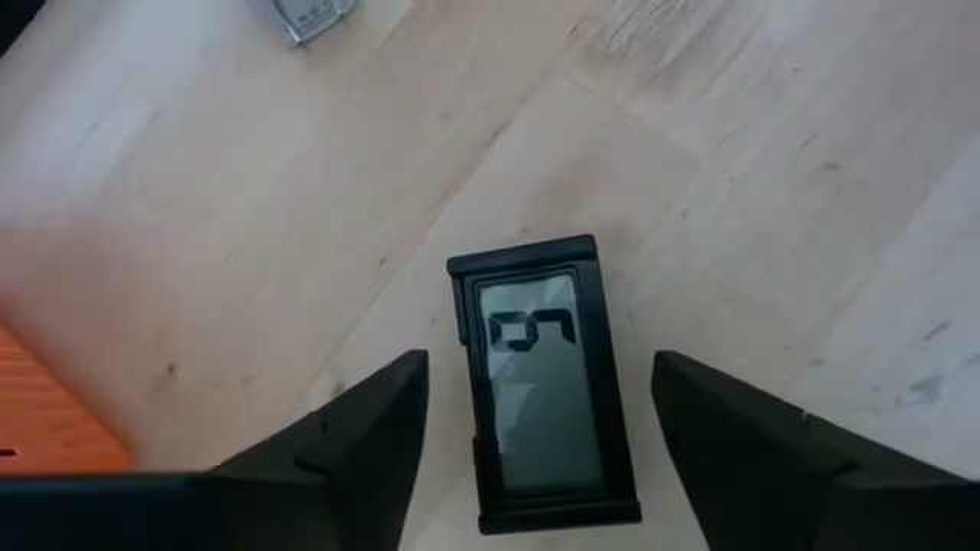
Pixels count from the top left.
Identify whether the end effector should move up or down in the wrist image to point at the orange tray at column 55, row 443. down
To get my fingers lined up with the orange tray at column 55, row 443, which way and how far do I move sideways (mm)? left: 117 mm
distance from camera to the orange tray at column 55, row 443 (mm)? 119 mm
